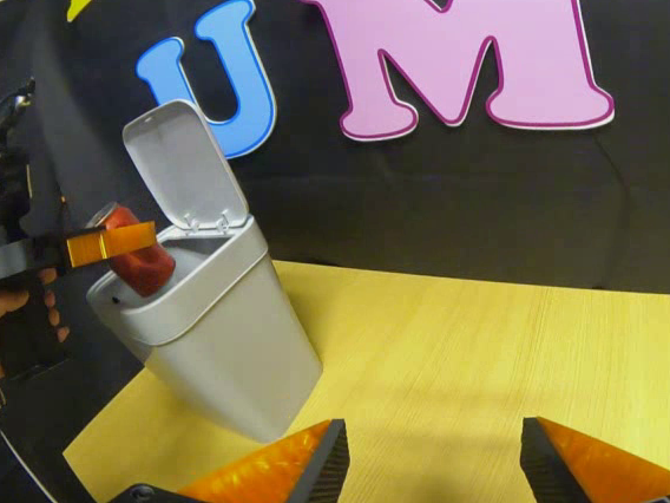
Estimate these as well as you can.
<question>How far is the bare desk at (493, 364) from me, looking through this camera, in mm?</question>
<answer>Around 481 mm.</answer>
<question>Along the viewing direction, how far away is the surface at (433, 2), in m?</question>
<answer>Around 0.360 m.</answer>
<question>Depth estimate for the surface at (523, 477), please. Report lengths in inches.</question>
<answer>Around 12.6 in.</answer>
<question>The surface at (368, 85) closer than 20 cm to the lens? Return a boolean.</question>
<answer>False</answer>
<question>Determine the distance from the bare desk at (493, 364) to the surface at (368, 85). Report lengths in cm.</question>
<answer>Around 47.9 cm.</answer>
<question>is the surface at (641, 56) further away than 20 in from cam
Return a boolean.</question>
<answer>False</answer>
